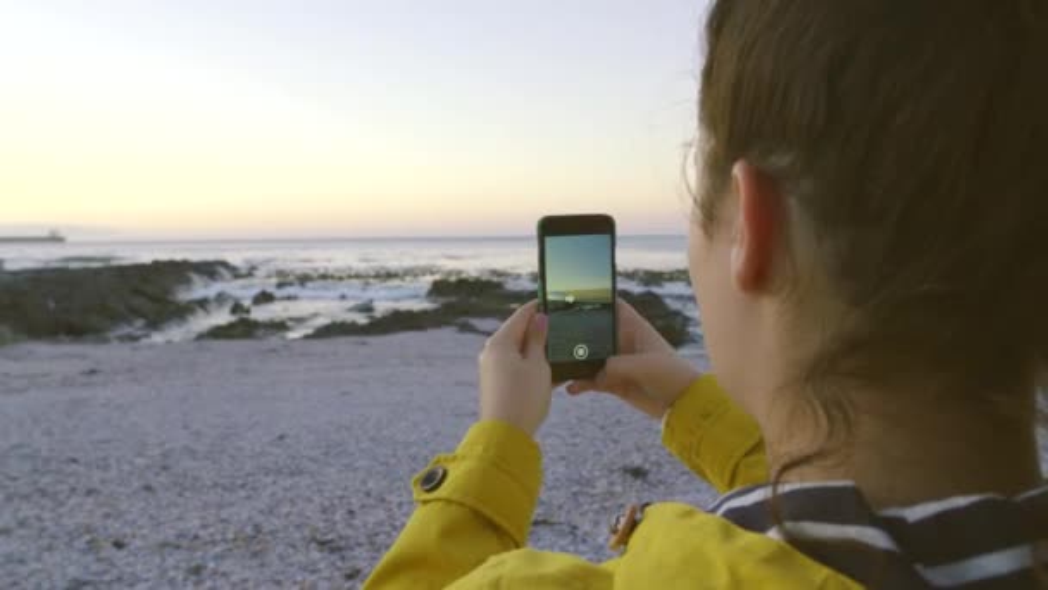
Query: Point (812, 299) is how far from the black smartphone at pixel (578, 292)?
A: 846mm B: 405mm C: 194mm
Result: B: 405mm
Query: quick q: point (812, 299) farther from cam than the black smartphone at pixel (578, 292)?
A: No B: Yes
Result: A: No
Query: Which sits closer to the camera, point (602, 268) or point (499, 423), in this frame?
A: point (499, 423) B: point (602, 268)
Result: A: point (499, 423)
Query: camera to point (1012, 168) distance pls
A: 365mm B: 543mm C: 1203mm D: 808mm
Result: B: 543mm
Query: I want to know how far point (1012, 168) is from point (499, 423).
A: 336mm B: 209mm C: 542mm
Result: A: 336mm
